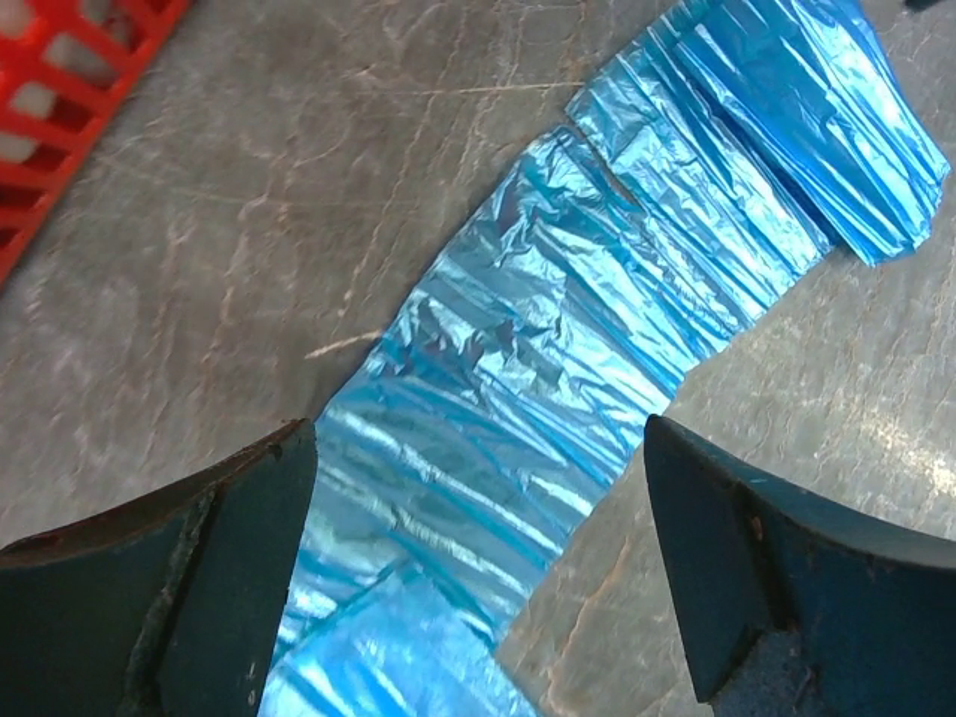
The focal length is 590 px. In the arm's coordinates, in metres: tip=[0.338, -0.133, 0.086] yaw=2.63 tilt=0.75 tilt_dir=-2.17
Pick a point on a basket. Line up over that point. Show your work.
Basket: at (75, 56)
Spot straight below the gripper: (464, 387)
Offset right in the image ≈ -0.106 m
Offset up in the image ≈ 0.100 m
Image right, in the arm's axes = (cos(yaw), sin(yaw)) = (cos(2.63), sin(2.63)) = (-0.872, 0.490)
Image up, in the arm's axes = (-sin(yaw), cos(yaw)) = (-0.490, -0.872)
Move = offset right × image right + offset up × image up = -0.106 × (-0.872, 0.490) + 0.100 × (-0.490, -0.872) = (0.043, -0.139) m
Goal = tip + move = (0.338, -0.133) + (0.043, -0.139) = (0.381, -0.272) m
Length of the move = √(0.043² + (-0.139)²) = 0.145 m
Lined up to begin with (within 0.02 m)? 0.145 ≥ 0.02, so no
